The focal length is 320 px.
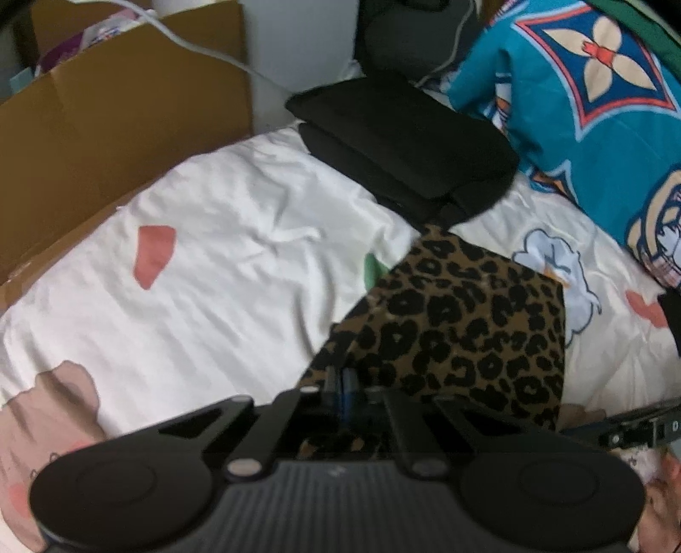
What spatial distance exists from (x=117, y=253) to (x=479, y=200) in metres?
0.379

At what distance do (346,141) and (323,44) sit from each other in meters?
0.183

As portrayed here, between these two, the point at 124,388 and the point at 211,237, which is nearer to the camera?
the point at 124,388

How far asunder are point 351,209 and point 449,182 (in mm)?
105

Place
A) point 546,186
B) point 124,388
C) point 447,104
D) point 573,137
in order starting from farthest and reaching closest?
1. point 447,104
2. point 546,186
3. point 573,137
4. point 124,388

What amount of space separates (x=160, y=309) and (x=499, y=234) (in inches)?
13.33

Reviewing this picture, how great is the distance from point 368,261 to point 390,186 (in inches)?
3.73

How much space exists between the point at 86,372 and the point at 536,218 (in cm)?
50.2

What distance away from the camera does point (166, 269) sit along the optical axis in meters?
0.254

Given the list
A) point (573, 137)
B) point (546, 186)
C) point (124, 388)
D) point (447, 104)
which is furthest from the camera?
point (447, 104)

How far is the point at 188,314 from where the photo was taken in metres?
0.234

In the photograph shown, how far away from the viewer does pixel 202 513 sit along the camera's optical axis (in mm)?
43

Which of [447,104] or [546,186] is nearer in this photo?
[546,186]

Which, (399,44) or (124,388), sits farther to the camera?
(399,44)

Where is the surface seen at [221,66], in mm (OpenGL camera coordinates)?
(-133, 274, -274)

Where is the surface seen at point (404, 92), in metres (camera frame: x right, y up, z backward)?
(0.098, 0.305, -0.381)

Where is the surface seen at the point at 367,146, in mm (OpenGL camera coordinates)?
(34, 170, -317)

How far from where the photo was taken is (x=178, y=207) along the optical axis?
28.9 cm

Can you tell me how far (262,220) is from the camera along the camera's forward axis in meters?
0.285

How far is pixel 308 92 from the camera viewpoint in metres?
0.372

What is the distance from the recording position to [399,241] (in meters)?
0.275

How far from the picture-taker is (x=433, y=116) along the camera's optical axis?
0.352 meters

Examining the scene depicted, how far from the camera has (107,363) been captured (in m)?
0.206
